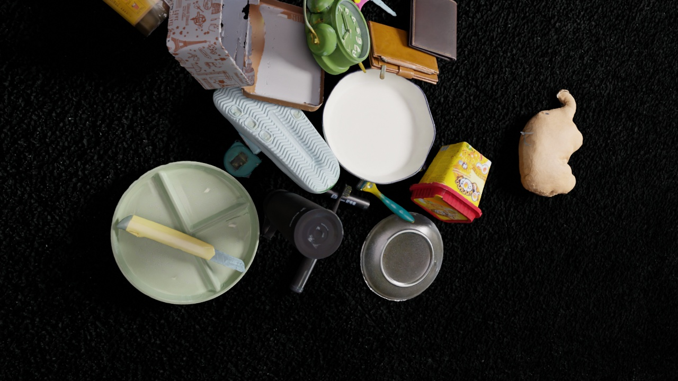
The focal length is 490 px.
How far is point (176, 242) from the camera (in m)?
0.753
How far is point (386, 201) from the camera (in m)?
0.893
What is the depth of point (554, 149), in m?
0.947
